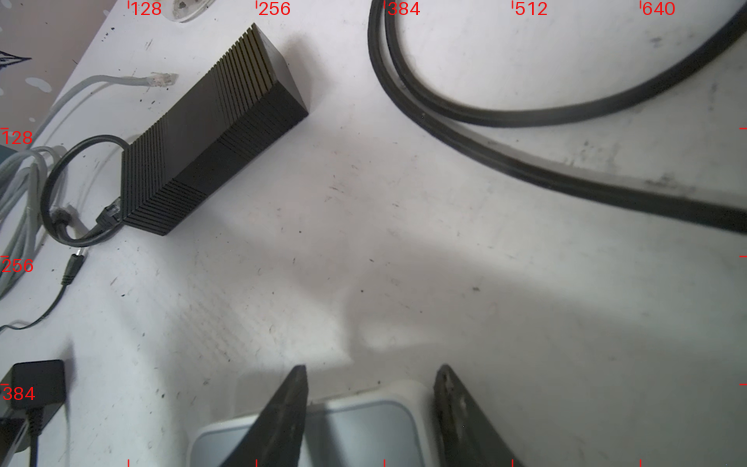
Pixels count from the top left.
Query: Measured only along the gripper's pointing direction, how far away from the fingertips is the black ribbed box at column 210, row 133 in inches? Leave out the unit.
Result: 4.2
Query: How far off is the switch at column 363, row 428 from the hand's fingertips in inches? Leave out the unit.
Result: 0.5
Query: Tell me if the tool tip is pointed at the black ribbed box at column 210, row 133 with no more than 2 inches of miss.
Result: nope
